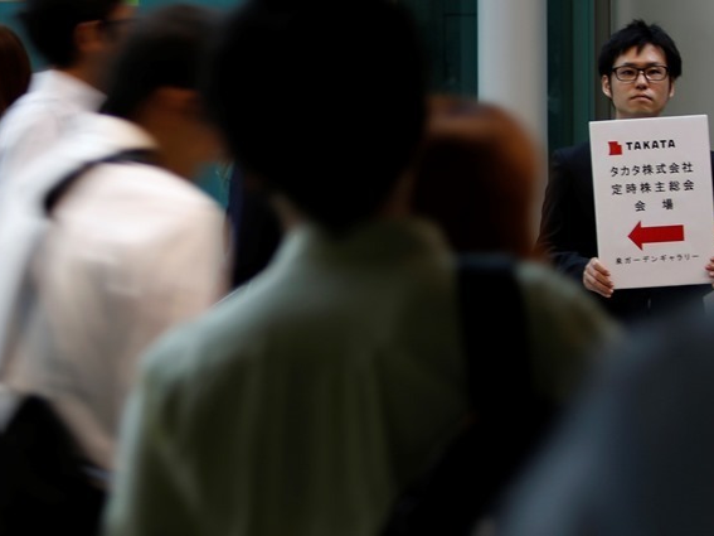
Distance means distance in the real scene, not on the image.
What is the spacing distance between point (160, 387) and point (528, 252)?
515 millimetres

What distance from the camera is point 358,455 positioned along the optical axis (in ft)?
9.34

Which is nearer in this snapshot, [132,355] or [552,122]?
[132,355]

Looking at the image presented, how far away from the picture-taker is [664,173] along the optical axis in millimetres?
10698

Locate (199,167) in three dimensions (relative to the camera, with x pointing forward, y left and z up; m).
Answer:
(5.16, 0.28, 0.18)

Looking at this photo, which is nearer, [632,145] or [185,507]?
[185,507]

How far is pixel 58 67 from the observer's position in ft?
19.9

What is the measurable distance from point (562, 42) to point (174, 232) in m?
13.4

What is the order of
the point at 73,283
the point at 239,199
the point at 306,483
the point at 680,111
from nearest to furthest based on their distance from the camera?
the point at 306,483 < the point at 73,283 < the point at 239,199 < the point at 680,111

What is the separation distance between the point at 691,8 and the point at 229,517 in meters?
14.6

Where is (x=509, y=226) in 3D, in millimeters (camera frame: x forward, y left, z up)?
(3260, -169, 46)

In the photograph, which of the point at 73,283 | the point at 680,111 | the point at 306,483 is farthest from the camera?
the point at 680,111

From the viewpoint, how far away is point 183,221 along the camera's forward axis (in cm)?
448

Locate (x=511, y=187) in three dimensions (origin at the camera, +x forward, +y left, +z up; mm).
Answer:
(3241, -171, 89)

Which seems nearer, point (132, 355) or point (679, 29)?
point (132, 355)

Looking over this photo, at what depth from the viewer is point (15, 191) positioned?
4780 mm

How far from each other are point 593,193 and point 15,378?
645 cm

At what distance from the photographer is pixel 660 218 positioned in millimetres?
10691

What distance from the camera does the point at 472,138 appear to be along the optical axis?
3272mm

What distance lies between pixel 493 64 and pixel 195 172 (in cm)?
1110

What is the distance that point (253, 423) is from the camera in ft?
9.39

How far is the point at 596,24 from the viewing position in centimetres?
1821

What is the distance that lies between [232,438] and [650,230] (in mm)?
7824
